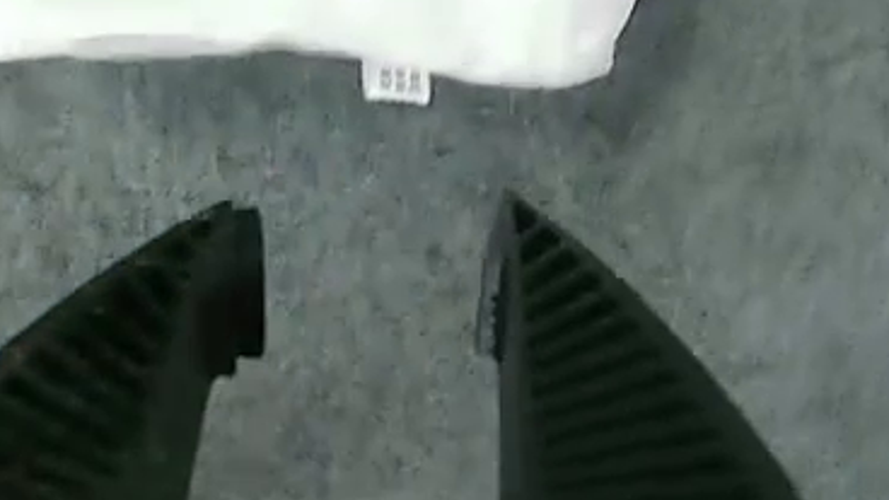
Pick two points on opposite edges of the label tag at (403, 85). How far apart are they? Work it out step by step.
Real size ≈ 1.5 cm
Edge pixels: (364, 81), (431, 88)
Size in the image = √((431 - 364)² + (88 - 81)²) = 67 px
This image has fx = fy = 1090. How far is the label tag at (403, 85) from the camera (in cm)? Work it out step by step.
Distance = focal length · real size / size in the image = 1090 · 1.5 / 67 = 24.4 cm
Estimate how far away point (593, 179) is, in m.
0.300
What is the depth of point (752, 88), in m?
0.305
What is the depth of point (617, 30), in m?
0.243
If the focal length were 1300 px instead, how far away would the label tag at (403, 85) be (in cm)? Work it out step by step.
Distance = focal length · real size / size in the image = 1300 · 1.5 / 67 = 29.1 cm
